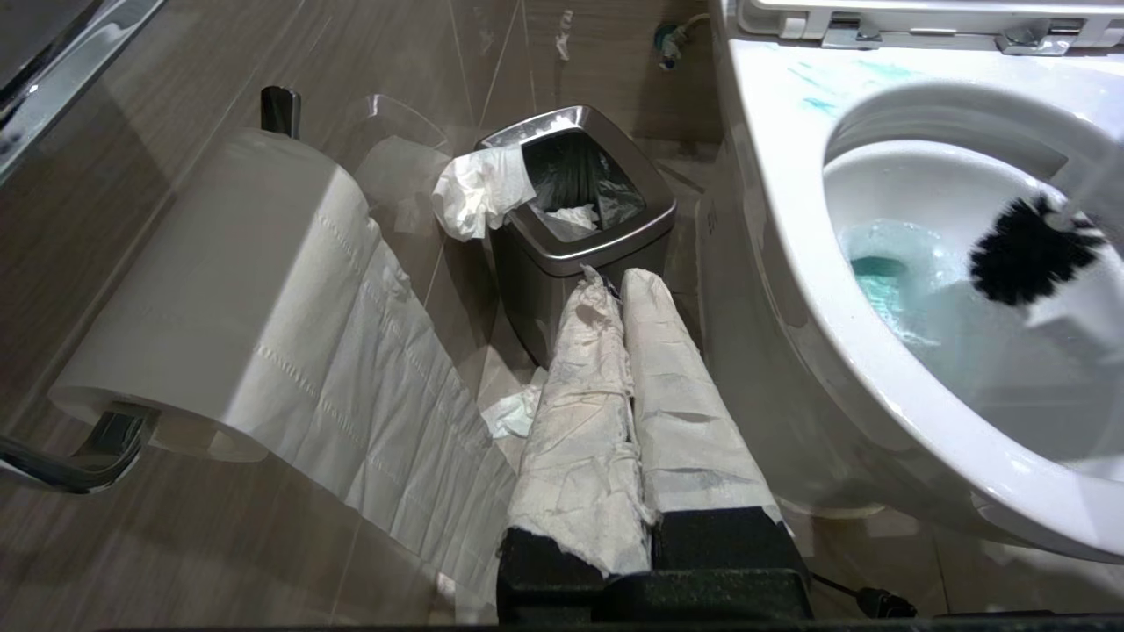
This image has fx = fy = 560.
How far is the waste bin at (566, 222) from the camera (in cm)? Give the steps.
Actual size ≈ 21.9 cm
Edges: (495, 265), (655, 169)
Size in pixels = √((655 − 495)² + (265 − 169)²) = 187 px
Depth = focal length × actual size ÷ size in pixels = 560 × 21.9 ÷ 187 = 65.6 cm
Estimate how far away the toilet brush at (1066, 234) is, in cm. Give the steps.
Actual size ≈ 8.1 cm
Edges: (1037, 197), (1089, 264)
Size in pixels = √((1089 − 1037)² + (264 − 197)²) = 85 px
Depth = focal length × actual size ÷ size in pixels = 560 × 8.1 ÷ 85 = 53.4 cm
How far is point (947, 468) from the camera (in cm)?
33.5
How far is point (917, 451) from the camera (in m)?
0.35
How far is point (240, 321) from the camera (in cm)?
17.4
